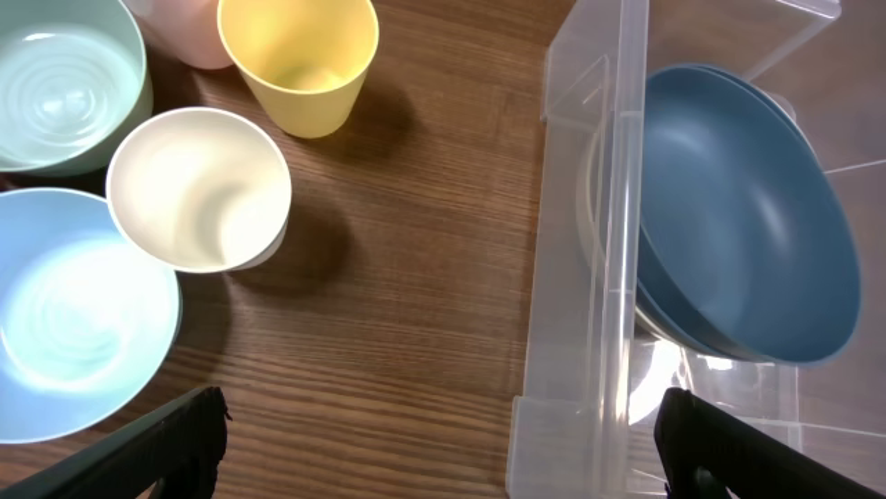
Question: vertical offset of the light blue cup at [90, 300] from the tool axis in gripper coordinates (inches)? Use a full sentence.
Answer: The up/down offset of the light blue cup at [90, 300] from the tool axis, in the tool frame, is 2.5 in down.

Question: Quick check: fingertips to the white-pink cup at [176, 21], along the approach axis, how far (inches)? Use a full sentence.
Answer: The gripper's remaining advance to be level with the white-pink cup at [176, 21] is 7.5 in.

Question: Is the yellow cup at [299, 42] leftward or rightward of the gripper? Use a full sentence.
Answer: To line up with the yellow cup at [299, 42], the gripper must shift left.

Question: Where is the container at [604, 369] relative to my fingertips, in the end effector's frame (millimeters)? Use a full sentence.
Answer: Measured from the fingertips in the gripper's frame, the container at [604, 369] lies 65 mm right, 49 mm down and 69 mm forward.

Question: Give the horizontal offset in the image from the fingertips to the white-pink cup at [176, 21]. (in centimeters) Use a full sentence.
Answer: For the fingers to line up with the white-pink cup at [176, 21], the hand should shift 13.9 cm left.

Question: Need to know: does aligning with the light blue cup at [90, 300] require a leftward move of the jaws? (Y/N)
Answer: Y.

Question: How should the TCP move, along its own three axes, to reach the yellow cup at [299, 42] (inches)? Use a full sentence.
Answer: Using the gripper's own axes, the move from the fingertips to the yellow cup at [299, 42] is 3.6 in left, 2.6 in up and 9.4 in forward.

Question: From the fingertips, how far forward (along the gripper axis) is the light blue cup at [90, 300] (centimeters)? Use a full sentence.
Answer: For the fingertips to be even with the light blue cup at [90, 300], the arm must advance 14.4 cm.

